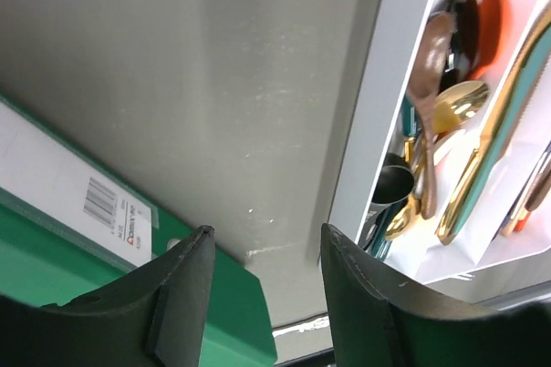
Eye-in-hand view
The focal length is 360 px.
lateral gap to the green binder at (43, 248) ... 3.2 in left
